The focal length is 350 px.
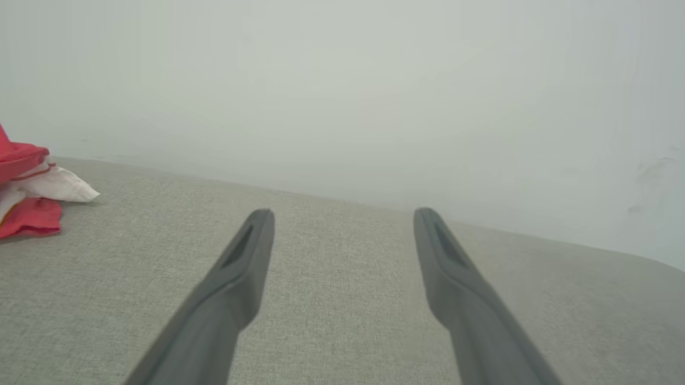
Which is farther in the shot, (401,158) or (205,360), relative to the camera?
(401,158)

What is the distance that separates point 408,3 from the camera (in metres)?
0.553

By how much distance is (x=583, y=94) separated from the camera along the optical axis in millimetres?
633

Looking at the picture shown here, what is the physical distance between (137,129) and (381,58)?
0.442 m

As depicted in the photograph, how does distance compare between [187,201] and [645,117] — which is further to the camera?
[645,117]

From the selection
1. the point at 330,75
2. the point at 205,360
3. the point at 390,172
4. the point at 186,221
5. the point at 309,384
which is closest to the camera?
the point at 205,360

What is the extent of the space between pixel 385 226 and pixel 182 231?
0.232 m

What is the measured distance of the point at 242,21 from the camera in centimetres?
55.4

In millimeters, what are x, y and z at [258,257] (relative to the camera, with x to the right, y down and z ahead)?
(-21, 16, 87)

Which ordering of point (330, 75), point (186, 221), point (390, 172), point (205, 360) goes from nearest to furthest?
1. point (205, 360)
2. point (186, 221)
3. point (330, 75)
4. point (390, 172)

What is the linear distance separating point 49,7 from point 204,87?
253 millimetres

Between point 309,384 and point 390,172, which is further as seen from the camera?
point 390,172

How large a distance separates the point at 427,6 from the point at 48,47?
61.1 cm

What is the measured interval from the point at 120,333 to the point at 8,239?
0.149 m

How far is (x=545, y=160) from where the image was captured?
685 millimetres

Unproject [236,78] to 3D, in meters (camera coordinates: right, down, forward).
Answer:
(-0.176, -0.190, 0.592)

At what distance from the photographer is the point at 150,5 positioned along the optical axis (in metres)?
0.541

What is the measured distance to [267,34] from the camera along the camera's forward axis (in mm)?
565

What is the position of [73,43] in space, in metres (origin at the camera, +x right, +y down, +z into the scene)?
(-0.428, -0.238, 0.559)

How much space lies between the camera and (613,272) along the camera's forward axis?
472 mm

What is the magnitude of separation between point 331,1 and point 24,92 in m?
0.537

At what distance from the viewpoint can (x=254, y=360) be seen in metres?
0.236

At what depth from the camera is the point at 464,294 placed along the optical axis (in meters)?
0.071
